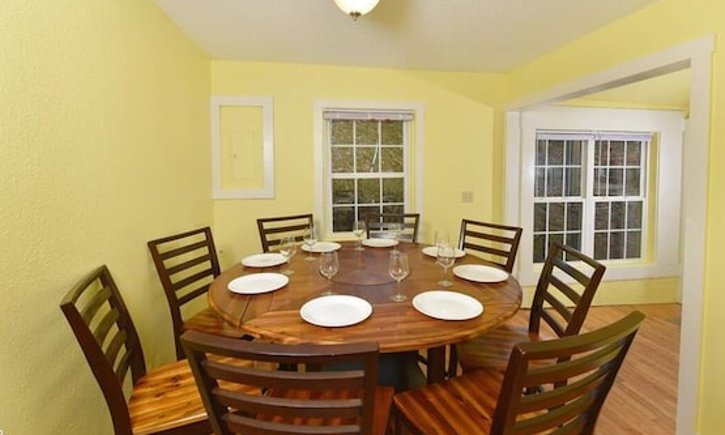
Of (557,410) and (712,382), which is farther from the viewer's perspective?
(712,382)

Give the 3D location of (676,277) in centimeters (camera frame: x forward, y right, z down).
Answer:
(359, 329, 63)

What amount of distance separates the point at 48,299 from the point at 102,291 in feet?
0.51

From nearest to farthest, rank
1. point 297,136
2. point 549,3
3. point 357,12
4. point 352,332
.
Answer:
point 352,332 → point 357,12 → point 549,3 → point 297,136

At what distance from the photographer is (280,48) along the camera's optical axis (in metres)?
2.66

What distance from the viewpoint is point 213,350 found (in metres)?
0.75

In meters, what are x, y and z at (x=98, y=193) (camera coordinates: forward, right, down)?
(1.47, -1.12, -0.10)

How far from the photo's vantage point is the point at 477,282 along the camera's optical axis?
1.67 m

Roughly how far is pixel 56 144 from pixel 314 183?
81.3 inches

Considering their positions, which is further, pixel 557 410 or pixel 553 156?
pixel 553 156

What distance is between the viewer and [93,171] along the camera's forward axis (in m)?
1.43

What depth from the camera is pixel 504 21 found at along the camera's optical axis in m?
2.16

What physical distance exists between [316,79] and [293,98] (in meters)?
0.28

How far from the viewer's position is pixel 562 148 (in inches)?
138

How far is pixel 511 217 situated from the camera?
132 inches

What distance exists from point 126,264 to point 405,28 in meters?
2.16

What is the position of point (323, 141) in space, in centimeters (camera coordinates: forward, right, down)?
(320, -36, -71)

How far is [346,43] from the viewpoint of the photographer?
2544 mm

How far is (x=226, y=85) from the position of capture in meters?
2.97

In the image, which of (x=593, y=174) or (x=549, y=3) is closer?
(x=549, y=3)

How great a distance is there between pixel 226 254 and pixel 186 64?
5.16 ft

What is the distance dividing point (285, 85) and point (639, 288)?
409 cm

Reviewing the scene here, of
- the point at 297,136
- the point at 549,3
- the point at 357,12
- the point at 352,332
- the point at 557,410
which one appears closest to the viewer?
the point at 557,410
